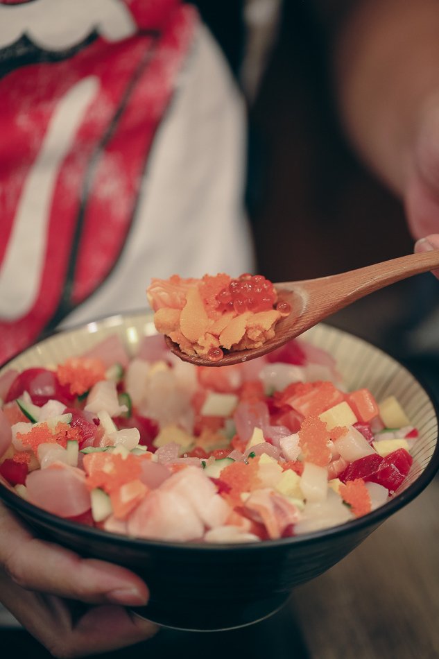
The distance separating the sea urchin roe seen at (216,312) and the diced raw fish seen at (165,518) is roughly 10 cm.
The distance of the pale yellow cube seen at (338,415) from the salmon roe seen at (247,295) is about 6 cm.
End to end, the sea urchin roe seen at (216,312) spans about 6 cm.
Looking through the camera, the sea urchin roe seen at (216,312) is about 36 cm away.
